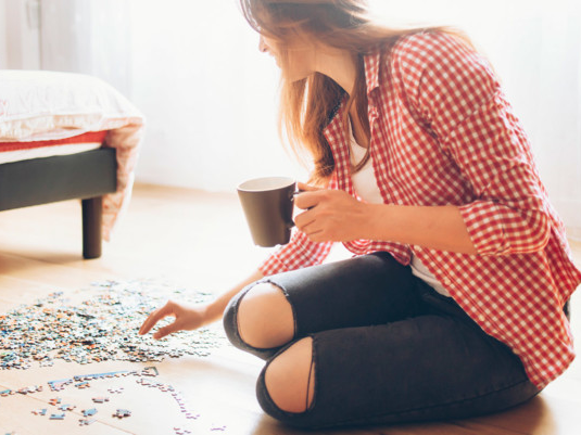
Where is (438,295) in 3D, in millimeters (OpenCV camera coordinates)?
(273, 145, 1398)

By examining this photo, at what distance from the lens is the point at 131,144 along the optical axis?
2405 millimetres

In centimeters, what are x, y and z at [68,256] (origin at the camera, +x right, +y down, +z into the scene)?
(-75, 13, 248)

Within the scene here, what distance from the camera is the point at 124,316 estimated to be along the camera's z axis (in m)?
1.86

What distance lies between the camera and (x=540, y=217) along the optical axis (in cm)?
112

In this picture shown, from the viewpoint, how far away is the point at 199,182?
153 inches

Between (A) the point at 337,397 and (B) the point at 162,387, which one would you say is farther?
(B) the point at 162,387

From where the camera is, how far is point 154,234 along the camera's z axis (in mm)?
2818

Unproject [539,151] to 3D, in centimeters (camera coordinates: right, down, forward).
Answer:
(96, -26, 293)

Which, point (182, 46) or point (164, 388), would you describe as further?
point (182, 46)

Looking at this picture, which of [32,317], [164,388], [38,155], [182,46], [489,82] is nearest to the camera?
[489,82]

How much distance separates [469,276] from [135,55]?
10.4ft

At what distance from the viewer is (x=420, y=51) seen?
1190mm

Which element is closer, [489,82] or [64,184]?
[489,82]

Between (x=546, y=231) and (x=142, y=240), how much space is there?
6.03ft

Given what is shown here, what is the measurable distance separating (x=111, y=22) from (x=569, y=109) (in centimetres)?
243

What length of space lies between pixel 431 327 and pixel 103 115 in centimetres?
138

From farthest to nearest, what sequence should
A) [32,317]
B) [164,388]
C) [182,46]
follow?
[182,46] → [32,317] → [164,388]

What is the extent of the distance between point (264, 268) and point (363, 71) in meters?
0.48

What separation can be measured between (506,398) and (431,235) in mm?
374

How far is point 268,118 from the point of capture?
143 inches

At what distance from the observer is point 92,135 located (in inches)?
92.0

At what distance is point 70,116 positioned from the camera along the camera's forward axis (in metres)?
2.19
